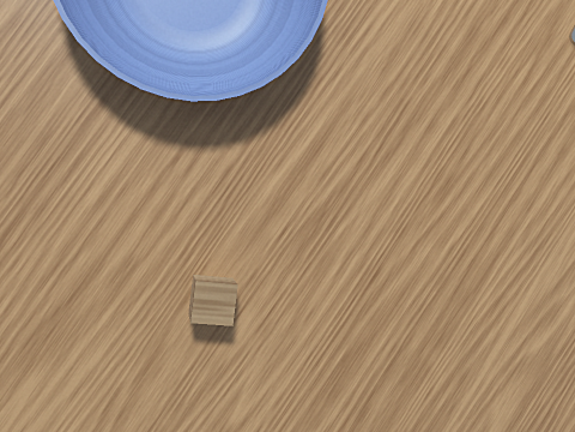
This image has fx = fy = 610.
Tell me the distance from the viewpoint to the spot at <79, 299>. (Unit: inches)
15.0 in
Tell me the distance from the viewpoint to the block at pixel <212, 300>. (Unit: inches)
14.7 in
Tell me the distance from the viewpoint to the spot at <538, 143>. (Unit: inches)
17.4 in
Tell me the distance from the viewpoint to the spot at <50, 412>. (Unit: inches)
15.0 in
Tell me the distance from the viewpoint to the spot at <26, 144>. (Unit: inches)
14.6 in
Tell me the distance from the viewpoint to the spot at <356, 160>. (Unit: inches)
16.3 in
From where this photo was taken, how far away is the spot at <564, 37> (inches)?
17.4 in
